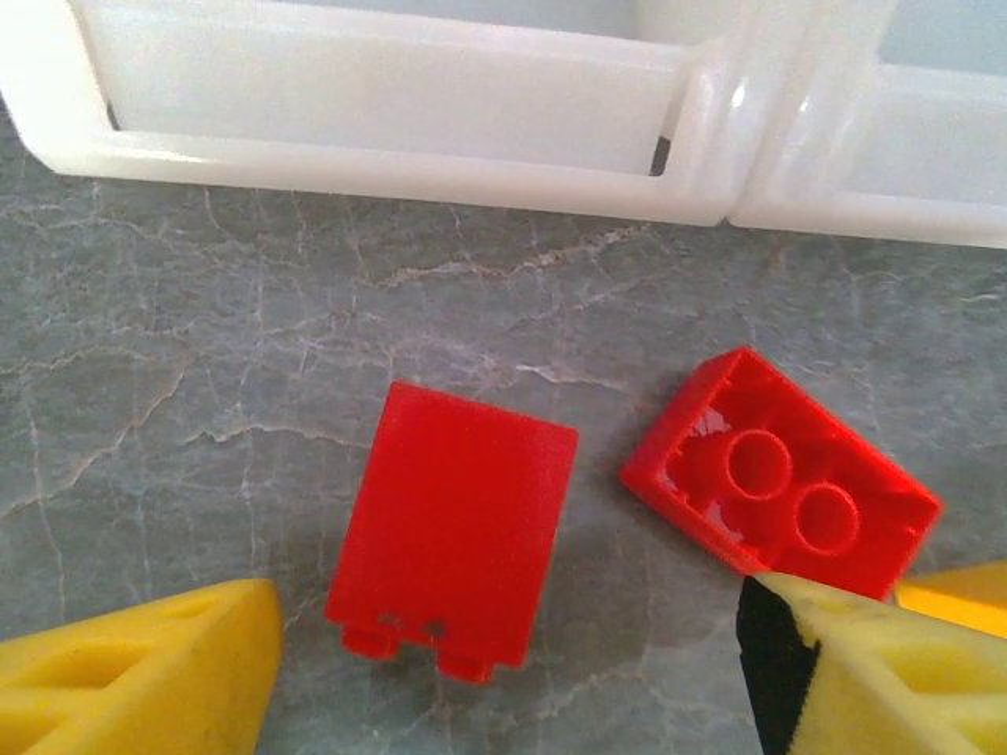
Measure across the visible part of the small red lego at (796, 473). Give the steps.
Real size ≈ 3.3 cm
Edge pixels: (727, 562), (837, 422)
Apparent size = √((837 - 727)² + (562 - 422)²) = 178 px
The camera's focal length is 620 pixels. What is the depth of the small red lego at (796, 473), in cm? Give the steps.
Distance from the camera = focal length · real size / apparent size = 620 · 3.3 / 178 = 11.5 cm
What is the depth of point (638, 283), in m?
0.138
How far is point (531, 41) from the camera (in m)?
0.094
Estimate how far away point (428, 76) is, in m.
0.095
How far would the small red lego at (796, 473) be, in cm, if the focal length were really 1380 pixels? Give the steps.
Distance from the camera = focal length · real size / apparent size = 1380 · 3.3 / 178 = 25.6 cm
